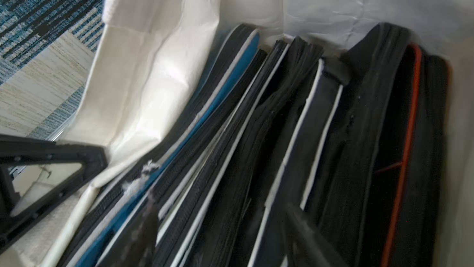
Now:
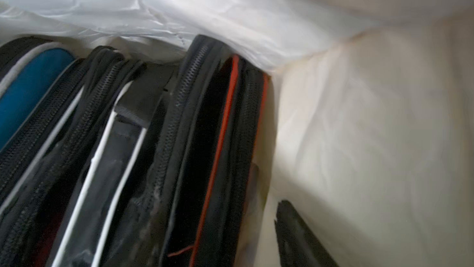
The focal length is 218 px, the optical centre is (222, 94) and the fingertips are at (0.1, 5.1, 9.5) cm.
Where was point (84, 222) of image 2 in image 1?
[305, 136]
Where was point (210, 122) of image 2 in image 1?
[401, 84]
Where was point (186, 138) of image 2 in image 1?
[387, 87]
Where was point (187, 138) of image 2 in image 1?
[388, 88]
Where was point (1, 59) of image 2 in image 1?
[237, 36]
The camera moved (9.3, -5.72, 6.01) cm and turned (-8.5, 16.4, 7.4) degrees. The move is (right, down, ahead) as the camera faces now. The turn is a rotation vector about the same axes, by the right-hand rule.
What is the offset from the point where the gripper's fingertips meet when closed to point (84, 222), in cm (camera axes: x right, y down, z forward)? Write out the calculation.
Match in image 1: (305, 136)
Lens distortion: small
Without the rotation = (305, 136) rotated by (8.5, -16.4, -7.4) degrees = (241, 95)
Parallax in x = 241 - 84 = 157 px
Pixels from centre = 241 - 222 = 19 px
Depth = (focal length * move right - pixels from centre * move ahead) / parallax = (218 * 9.3 - 19 * 6.01) / 157 = (2027.4 - 114.19) / 157 = 1913.21 / 157 = 12.2 cm
Right of the camera: about -7.7 cm
Down from the camera: about 6.7 cm
Offset = (right, down, depth) - fingertips = (-7.7, 6.7, 12.2) - (0.1, 5.1, 9.5) = (-7.8, 1.6, 2.7) cm
Would the fingertips close on that exact spot? no
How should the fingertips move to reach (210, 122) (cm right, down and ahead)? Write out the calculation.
Match in image 1: (401, 84)
Lens distortion: small
Without the rotation = (401, 84) rotated by (8.5, -16.4, -7.4) degrees = (313, 39)
Parallax in x = 313 - 210 = 103 px
Pixels from centre = 313 - 222 = 91 px
Depth = (focal length * move right - pixels from centre * move ahead) / parallax = (218 * 9.3 - 91 * 6.01) / 103 = (2027.4 - 546.91) / 103 = 1480.49 / 103 = 14.4 cm
Right of the camera = (x - centre x) * depth / focal length = (210 - 222) * 14.4 / 218 = -0.8 cm
Down from the camera = (y - centre y) * depth / focal length = (122 - 94) * 14.4 / 218 = 1.8 cm
Offset = (right, down, depth) - fingertips = (-0.8, 1.8, 14.4) - (0.1, 5.1, 9.5) = (-0.9, -3.3, 4.9) cm
Would the fingertips close on that exact spot? no
